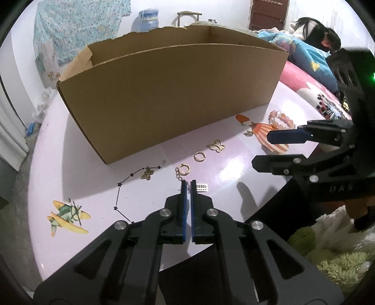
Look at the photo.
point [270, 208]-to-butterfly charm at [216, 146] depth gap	0.05 m
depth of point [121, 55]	0.23 m
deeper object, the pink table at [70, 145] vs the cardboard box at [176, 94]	The pink table
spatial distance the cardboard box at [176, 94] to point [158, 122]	0.04 m
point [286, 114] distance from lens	0.22 m
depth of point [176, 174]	0.15 m
